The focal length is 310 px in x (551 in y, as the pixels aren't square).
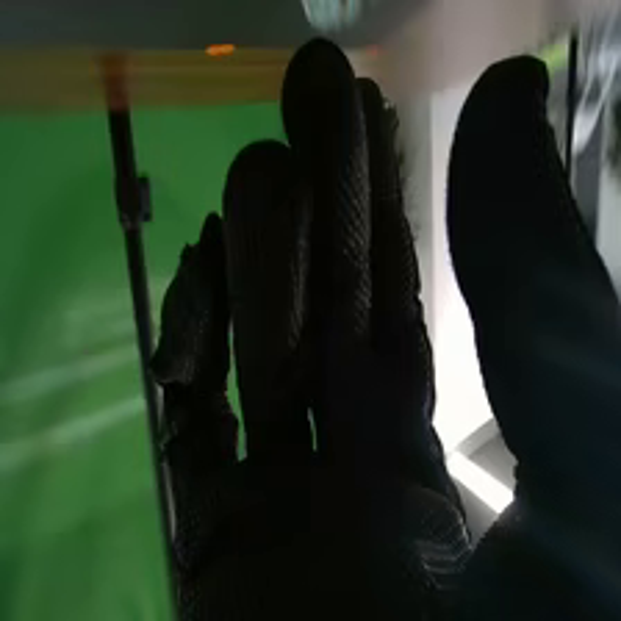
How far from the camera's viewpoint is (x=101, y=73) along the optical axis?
25.8 cm

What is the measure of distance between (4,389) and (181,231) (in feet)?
1.997

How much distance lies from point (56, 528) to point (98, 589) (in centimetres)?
19.9

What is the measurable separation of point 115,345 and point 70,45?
1.065m

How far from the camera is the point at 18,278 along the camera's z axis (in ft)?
3.270

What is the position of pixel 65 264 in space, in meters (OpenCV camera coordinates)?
(-0.839, -0.082, 1.048)

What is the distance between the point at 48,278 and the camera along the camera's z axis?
1030 mm

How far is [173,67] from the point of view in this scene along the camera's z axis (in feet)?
0.894

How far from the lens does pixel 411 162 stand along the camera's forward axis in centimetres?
286.7

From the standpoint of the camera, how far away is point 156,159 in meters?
1.070

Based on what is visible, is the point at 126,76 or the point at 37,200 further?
the point at 37,200

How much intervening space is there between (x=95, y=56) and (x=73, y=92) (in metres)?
0.072

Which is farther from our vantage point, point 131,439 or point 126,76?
point 131,439

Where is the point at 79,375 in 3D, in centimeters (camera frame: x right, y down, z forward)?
(-81.3, 13.2, 107.5)

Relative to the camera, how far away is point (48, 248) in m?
1.026

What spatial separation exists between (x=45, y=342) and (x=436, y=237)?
2.666 metres

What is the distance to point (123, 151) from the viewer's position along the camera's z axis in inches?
13.72

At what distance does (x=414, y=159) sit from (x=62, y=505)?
2.757 meters

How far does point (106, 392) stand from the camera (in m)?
1.109

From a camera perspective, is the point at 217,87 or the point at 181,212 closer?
the point at 217,87

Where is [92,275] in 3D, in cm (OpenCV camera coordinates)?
(-76.9, -6.3, 108.3)
